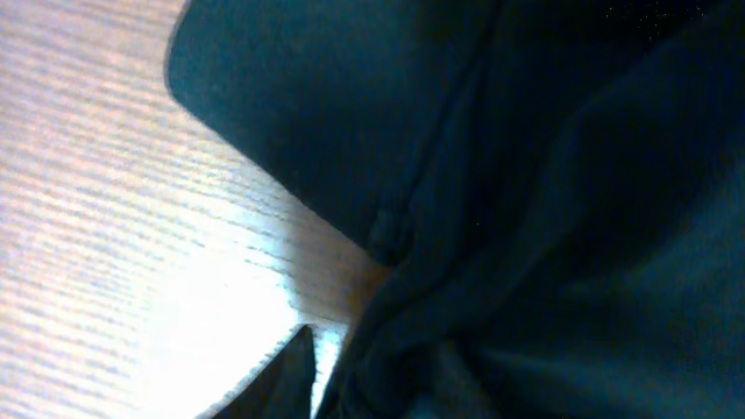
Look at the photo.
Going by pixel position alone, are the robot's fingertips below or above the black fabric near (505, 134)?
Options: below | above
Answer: below
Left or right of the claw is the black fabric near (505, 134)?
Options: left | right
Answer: right
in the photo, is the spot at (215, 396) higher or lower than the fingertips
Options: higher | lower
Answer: lower
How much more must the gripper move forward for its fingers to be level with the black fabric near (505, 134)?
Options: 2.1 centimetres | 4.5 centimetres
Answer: 2.1 centimetres
